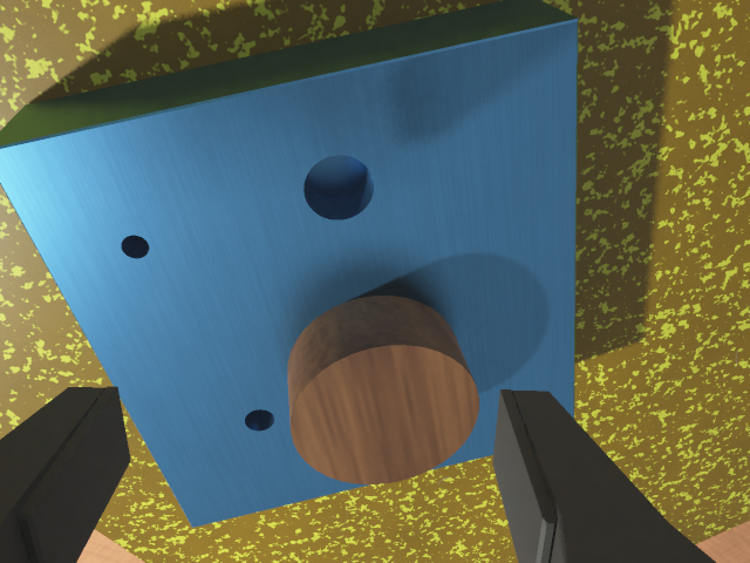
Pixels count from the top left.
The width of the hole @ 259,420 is 0.9cm.
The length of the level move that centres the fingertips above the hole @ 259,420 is 6.0cm.
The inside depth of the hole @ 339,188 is 1.4cm.
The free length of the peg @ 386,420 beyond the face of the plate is 2.1cm.
